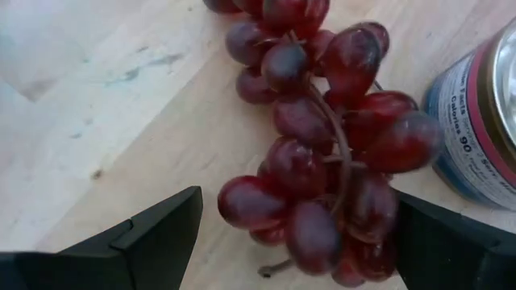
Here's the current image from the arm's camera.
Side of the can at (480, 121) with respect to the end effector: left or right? right
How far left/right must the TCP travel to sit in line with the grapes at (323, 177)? 0.5 inches to the right
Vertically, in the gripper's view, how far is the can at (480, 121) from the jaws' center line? 1.2 inches up
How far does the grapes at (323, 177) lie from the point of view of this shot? 3.5 inches
